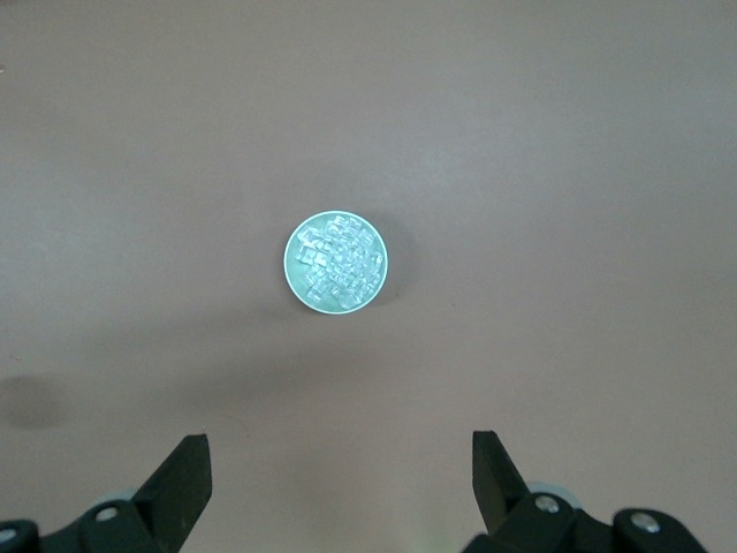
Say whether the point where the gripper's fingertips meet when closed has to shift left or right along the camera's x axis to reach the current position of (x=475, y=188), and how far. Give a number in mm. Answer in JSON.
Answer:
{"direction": "right", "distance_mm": 155}

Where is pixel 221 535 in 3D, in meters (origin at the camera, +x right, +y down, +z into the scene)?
(-0.230, 0.395, 0.679)

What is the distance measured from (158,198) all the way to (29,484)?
0.475m

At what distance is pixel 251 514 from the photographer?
0.675 m

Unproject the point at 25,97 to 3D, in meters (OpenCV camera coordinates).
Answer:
(-0.468, -0.245, 0.598)

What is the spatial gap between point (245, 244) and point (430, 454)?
0.410m

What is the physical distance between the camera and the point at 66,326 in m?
0.637

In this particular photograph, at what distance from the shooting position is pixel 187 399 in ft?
2.136

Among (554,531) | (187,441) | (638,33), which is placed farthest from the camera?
(638,33)

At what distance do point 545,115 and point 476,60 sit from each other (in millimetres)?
121

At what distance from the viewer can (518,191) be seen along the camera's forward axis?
2.035 ft

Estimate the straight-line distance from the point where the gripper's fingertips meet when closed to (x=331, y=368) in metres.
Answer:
0.491

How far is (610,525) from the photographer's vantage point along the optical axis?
100 millimetres

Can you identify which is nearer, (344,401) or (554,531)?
(554,531)

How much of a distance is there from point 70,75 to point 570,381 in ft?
2.695

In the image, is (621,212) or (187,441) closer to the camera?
(187,441)

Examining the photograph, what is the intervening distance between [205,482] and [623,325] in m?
0.654

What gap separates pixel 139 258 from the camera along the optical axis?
24.66 inches

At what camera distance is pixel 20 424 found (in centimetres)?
65.3

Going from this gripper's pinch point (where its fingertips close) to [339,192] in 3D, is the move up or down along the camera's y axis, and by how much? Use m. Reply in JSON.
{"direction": "up", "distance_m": 0.178}

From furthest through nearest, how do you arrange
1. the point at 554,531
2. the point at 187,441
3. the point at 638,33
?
the point at 638,33 > the point at 187,441 > the point at 554,531

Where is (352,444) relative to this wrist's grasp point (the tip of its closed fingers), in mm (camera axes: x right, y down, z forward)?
(-16, 187, 499)

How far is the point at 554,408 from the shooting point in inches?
25.95

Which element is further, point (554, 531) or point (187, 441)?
point (187, 441)

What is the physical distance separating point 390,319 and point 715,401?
50.4 centimetres

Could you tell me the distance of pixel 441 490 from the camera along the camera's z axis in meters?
0.674

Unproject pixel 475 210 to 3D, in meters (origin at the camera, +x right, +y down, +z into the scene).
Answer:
(0.145, -0.095, 0.623)
